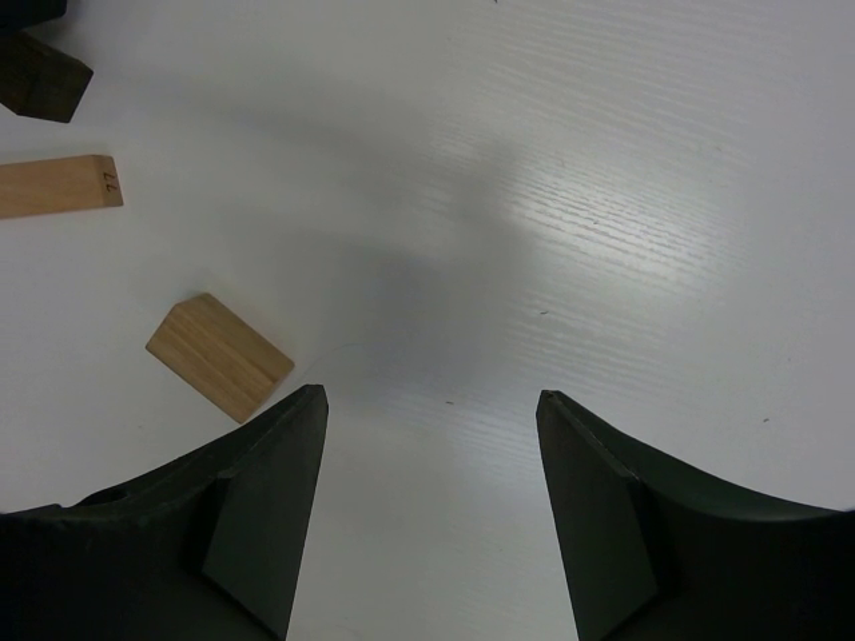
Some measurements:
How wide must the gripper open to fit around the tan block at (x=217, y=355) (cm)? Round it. Close to 4 cm.
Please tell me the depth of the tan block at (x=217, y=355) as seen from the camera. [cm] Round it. Its depth is about 25 cm.
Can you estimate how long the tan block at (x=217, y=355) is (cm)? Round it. 6 cm, roughly.
